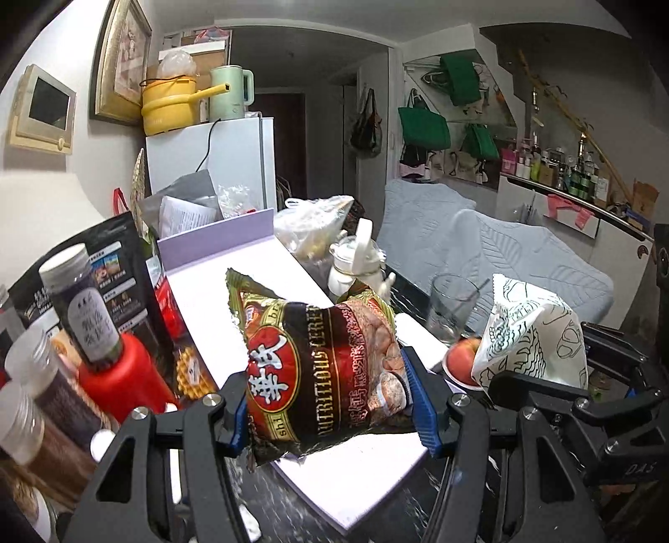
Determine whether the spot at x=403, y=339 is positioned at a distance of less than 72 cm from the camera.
yes

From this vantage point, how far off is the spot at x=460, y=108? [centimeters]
178.0 cm or so.

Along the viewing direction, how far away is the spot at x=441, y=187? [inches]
The depth is 33.7 in.

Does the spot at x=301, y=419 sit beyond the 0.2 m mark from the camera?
no

